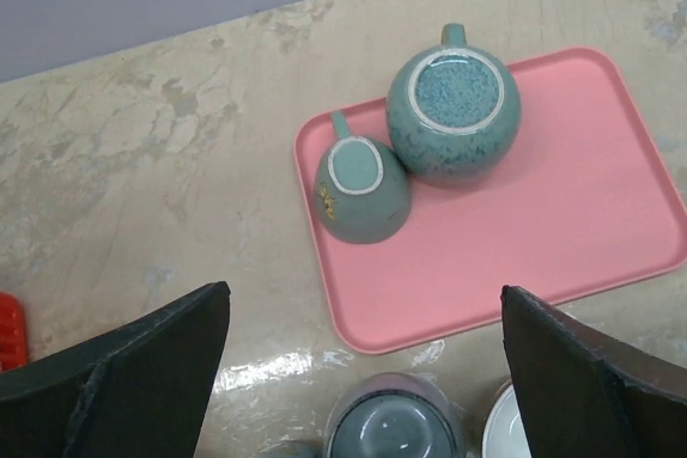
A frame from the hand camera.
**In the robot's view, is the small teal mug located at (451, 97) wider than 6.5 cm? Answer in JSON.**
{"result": true}

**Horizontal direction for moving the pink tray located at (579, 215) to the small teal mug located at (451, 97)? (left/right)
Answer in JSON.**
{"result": "left"}

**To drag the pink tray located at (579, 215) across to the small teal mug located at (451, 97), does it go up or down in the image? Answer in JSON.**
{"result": "up"}

